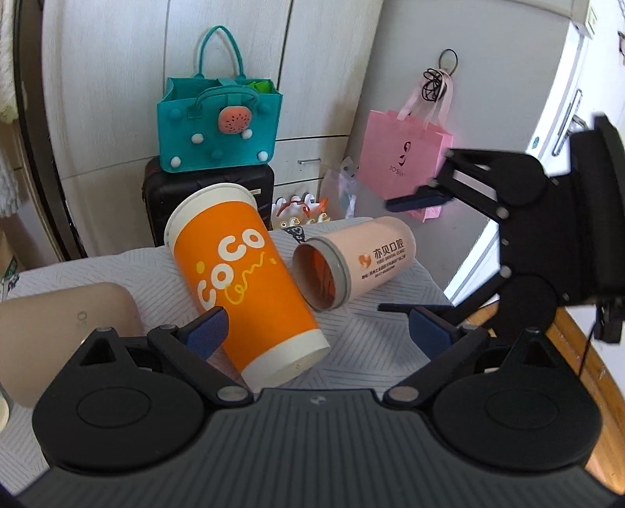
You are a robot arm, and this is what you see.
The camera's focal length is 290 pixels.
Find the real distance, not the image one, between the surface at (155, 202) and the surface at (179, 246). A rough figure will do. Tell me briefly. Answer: 54 cm or so.
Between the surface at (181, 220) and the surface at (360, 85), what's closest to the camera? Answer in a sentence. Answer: The surface at (181, 220) is nearer.
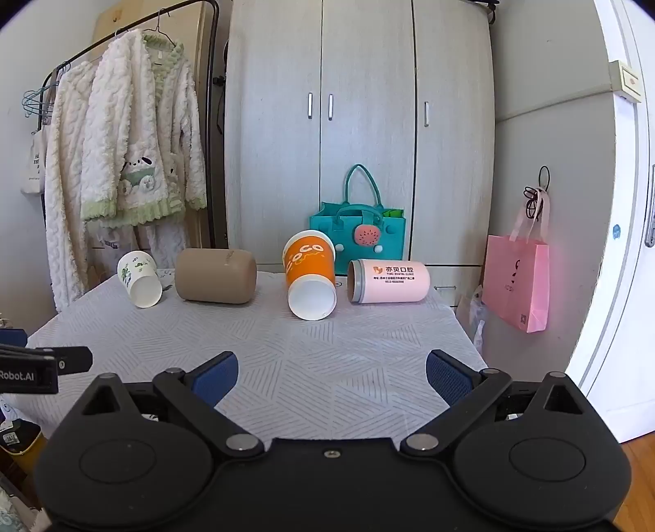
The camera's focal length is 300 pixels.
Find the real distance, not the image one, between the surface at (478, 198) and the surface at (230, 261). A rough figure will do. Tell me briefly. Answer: 107 cm or so.
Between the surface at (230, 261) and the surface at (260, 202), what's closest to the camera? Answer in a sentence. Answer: The surface at (230, 261) is nearer.
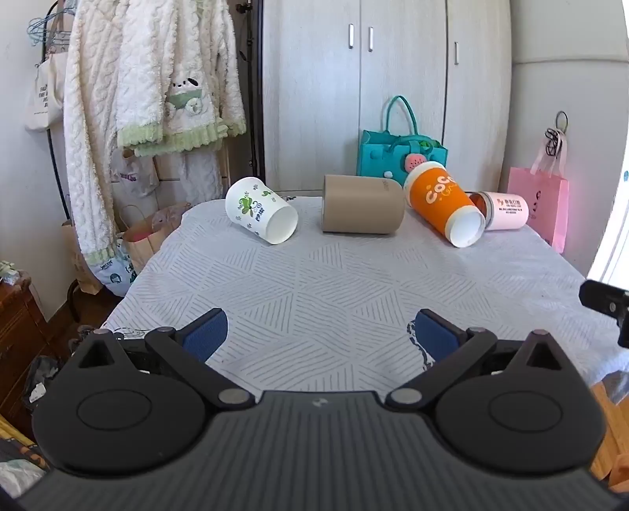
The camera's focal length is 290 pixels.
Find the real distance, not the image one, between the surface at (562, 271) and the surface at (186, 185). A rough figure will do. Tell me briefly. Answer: 111 cm or so.
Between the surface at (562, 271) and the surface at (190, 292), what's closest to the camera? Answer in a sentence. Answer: The surface at (190, 292) is nearer.
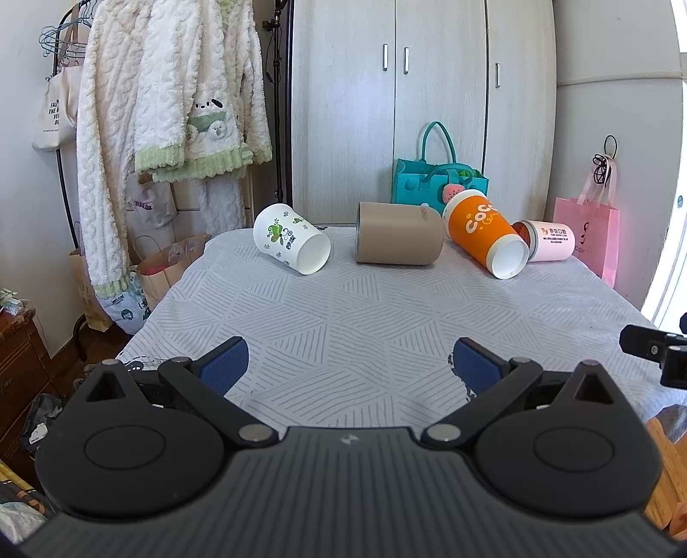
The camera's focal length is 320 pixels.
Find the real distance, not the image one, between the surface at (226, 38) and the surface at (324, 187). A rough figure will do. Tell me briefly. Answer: 60 cm or so.
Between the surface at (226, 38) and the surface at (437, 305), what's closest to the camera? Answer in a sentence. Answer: The surface at (437, 305) is nearer.
